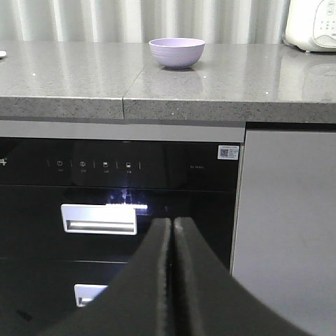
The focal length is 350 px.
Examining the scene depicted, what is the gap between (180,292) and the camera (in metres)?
0.094

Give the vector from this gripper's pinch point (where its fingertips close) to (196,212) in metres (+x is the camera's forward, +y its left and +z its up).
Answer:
(0.617, -0.058, -0.068)

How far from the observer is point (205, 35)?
116.1cm

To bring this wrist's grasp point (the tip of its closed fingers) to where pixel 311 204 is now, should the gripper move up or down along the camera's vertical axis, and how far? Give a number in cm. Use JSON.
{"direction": "down", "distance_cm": 4.8}

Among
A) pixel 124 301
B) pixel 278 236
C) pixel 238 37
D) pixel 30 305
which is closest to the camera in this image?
pixel 124 301

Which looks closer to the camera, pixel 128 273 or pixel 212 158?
pixel 128 273

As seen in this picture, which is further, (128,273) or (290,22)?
(290,22)

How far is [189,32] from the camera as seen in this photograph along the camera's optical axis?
119.0 cm

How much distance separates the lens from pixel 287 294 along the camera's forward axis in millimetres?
831

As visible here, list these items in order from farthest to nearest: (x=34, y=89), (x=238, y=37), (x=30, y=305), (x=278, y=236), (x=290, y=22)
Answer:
1. (x=238, y=37)
2. (x=290, y=22)
3. (x=30, y=305)
4. (x=278, y=236)
5. (x=34, y=89)

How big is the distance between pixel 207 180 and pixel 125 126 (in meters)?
0.196

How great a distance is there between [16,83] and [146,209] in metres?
0.369

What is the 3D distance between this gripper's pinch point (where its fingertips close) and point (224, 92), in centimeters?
55.7

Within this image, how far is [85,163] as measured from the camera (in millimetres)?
703

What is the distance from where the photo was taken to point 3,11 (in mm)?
1216

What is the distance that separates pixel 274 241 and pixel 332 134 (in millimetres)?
264

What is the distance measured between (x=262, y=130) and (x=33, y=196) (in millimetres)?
492

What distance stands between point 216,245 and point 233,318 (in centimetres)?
73.4

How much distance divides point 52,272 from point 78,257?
0.087 metres

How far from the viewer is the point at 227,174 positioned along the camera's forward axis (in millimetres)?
687

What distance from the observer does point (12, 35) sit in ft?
4.144

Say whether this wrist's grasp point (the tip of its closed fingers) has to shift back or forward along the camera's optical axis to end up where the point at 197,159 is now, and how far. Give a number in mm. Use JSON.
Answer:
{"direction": "forward", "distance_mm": 556}

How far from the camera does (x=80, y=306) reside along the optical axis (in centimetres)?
90.6

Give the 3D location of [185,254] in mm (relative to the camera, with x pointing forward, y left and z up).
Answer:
(92, -5, -23)

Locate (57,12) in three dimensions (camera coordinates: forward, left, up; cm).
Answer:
(116.5, 37.1, 52.3)

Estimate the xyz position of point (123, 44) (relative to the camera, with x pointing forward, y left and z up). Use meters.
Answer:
(1.141, 0.146, 0.408)

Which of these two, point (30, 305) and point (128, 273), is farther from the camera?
point (30, 305)
